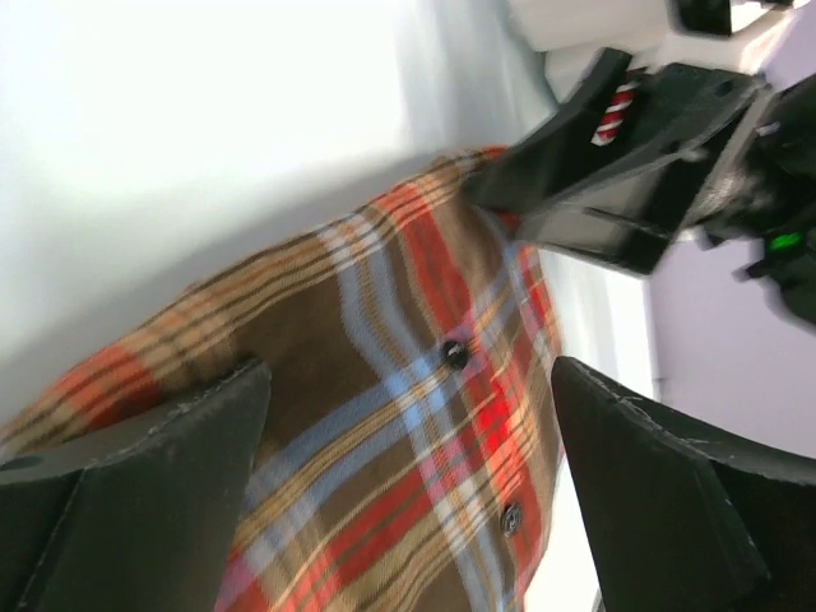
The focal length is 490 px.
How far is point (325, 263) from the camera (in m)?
0.145
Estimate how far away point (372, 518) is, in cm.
16.0
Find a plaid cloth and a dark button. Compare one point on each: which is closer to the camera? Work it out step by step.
Plaid cloth: at (395, 458), depth ≈ 16.8 cm
Dark button: at (511, 517), depth ≈ 21.8 cm
Compare the depths: 16.8 < 21.8
Closer: plaid cloth
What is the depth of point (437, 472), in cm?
18.5
